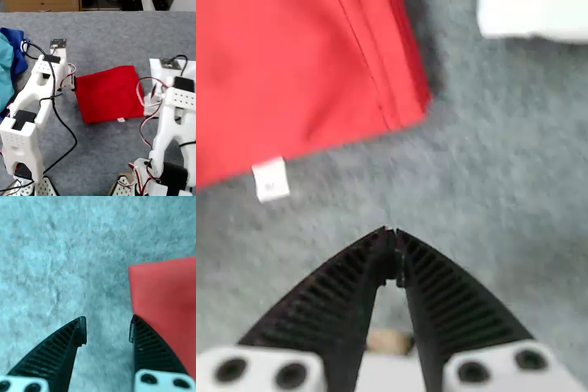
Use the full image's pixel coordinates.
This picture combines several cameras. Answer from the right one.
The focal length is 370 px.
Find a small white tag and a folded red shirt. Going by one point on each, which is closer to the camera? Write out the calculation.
Small white tag: at (270, 178), depth: about 19.2 cm
Folded red shirt: at (267, 74), depth: about 16.8 cm
Comparison: 16.8 < 19.2
Answer: folded red shirt
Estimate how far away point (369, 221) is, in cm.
19.9
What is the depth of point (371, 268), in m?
0.111
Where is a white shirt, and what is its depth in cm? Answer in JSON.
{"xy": [577, 19], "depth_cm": 12.5}
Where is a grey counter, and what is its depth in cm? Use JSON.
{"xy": [552, 188], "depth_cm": 18.3}
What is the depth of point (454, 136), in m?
0.175
